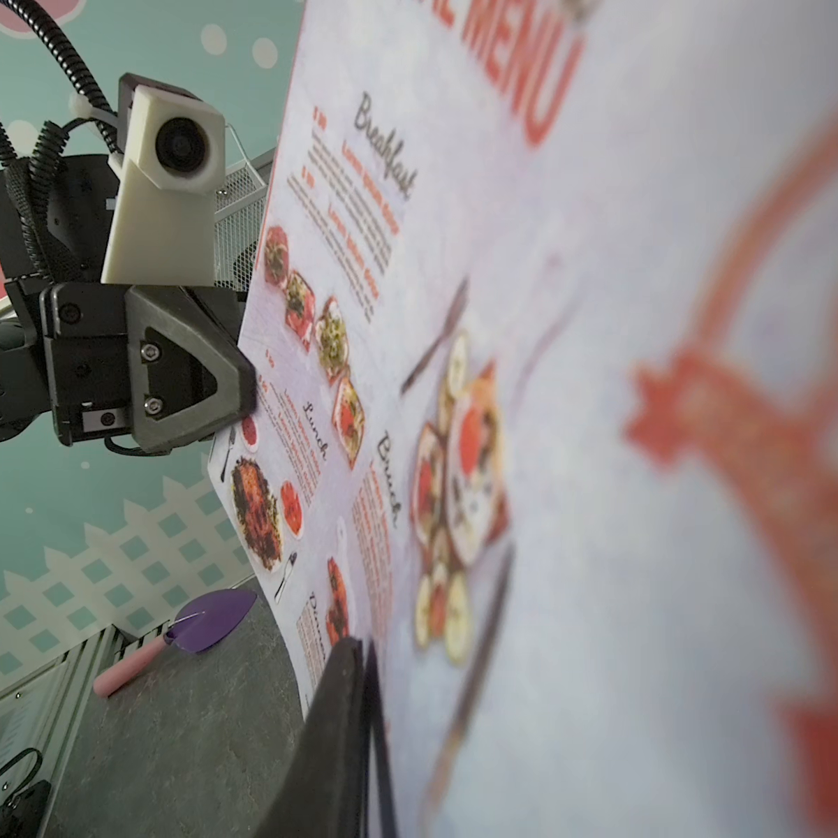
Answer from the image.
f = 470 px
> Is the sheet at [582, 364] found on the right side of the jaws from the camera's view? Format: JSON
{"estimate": true}
